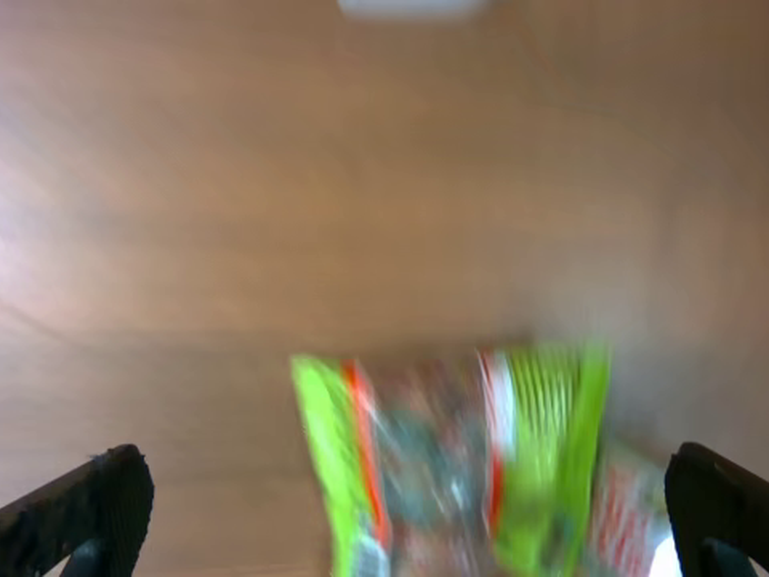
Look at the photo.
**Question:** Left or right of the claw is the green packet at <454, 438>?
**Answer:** Right.

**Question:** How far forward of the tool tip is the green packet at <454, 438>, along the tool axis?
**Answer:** ~16.9 cm.

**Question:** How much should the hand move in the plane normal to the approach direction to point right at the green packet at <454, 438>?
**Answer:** Right 2.6 cm, down 14.4 cm.

